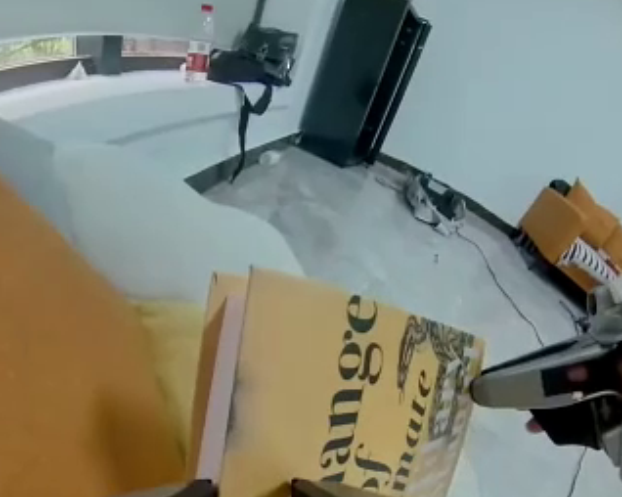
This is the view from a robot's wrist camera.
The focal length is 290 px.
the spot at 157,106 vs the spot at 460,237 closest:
the spot at 157,106
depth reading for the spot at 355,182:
1809 mm
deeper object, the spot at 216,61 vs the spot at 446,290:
the spot at 446,290
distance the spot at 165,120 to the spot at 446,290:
1115 mm
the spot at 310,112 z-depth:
1930 mm
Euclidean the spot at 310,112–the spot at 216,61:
1038 mm
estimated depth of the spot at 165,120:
702 mm
